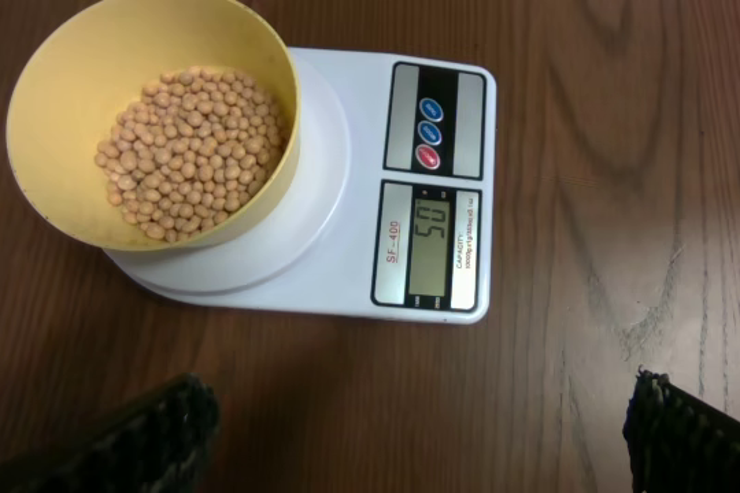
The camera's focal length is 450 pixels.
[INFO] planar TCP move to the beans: 11.5 cm to the left; 2.4 cm up
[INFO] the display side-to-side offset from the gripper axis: 0.3 cm to the right
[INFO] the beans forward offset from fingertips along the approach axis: 14.9 cm
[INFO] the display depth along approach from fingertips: 14.5 cm
